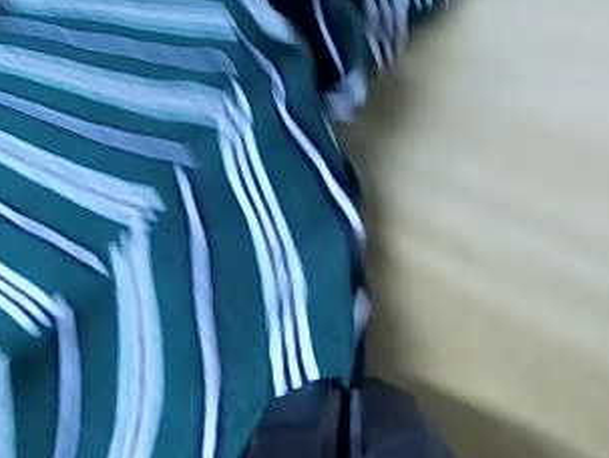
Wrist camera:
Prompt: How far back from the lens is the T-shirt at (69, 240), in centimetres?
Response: 16.8

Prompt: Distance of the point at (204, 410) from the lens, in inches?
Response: 4.7

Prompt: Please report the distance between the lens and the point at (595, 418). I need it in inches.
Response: 3.5

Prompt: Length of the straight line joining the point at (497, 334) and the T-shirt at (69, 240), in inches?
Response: 4.6

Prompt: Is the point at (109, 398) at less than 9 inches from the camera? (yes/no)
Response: yes

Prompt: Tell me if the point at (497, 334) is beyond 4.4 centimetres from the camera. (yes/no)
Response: yes

